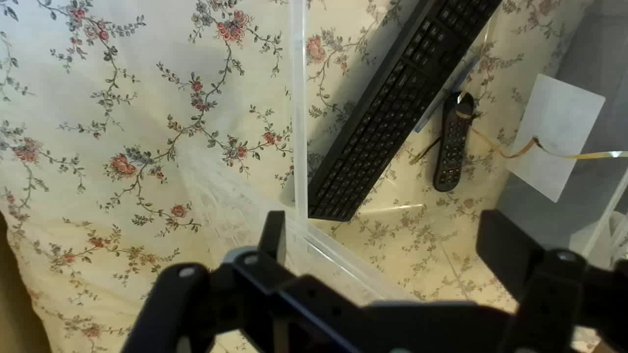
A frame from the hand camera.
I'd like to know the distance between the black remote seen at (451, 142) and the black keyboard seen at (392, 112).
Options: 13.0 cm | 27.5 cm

13.0 cm

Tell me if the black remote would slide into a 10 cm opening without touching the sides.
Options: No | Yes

Yes

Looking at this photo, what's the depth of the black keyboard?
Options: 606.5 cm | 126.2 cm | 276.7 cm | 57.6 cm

57.6 cm

